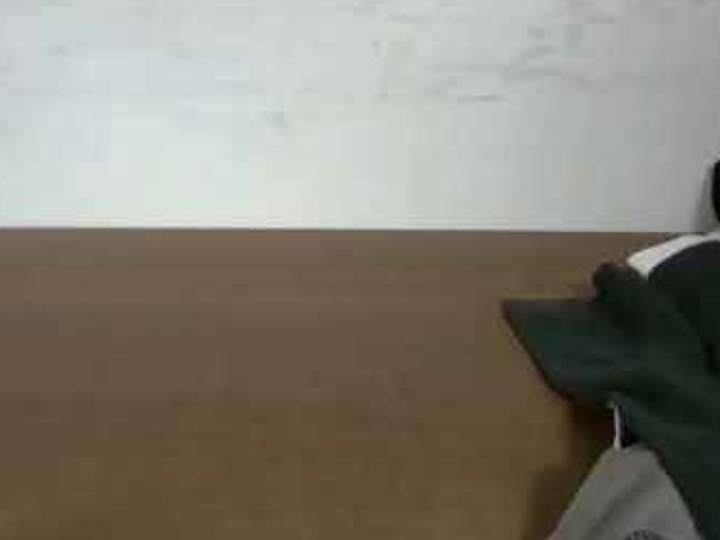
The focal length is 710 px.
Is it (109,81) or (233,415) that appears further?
(109,81)

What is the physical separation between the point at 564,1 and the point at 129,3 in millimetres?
336

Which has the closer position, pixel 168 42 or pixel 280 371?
pixel 280 371

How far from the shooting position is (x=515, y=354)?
1.504ft

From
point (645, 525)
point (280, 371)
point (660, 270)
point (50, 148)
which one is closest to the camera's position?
point (645, 525)

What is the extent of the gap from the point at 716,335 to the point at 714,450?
0.153 metres

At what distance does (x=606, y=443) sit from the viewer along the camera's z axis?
0.382 m

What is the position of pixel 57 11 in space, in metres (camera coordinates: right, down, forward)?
(-0.245, -0.209, 0.553)

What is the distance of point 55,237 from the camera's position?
0.613 meters

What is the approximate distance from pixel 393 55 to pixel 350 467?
0.347 metres

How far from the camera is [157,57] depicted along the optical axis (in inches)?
22.45

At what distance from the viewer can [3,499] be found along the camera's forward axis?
328 mm

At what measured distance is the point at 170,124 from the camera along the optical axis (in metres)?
0.594

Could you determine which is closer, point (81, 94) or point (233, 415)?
point (233, 415)

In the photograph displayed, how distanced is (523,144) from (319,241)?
0.186 metres

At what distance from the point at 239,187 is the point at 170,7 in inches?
6.16

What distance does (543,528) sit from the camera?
12.90 inches

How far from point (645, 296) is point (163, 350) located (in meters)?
0.323

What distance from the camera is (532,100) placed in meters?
0.590

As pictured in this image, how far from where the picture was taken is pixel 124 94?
582 millimetres

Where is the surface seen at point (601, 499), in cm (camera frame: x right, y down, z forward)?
(10.0, 9.7, 30.3)

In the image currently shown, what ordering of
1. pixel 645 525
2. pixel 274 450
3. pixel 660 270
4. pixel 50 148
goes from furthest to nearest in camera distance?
pixel 50 148 → pixel 660 270 → pixel 274 450 → pixel 645 525

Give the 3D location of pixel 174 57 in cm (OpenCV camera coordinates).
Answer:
(-15.3, -17.4, 57.1)
